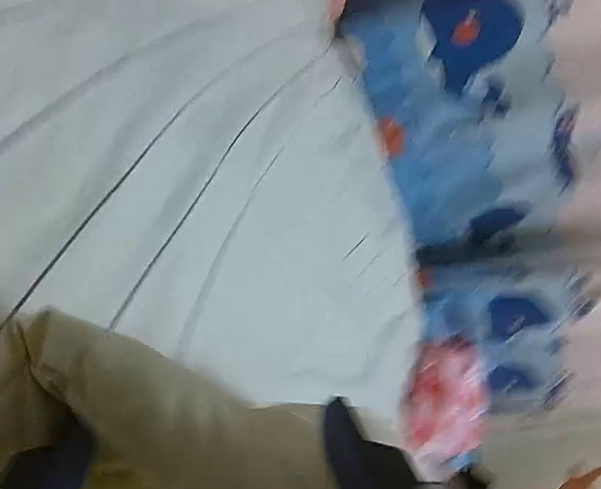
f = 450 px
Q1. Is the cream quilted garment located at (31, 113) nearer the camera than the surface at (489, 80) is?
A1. Yes

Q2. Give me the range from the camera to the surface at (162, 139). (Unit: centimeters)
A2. 25 cm

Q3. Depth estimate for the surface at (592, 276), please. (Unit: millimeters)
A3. 1046 mm

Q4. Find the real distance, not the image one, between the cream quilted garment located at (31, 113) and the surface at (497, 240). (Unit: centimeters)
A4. 121 cm

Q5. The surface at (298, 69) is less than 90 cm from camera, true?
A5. Yes

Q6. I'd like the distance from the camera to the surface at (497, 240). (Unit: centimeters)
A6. 117 cm

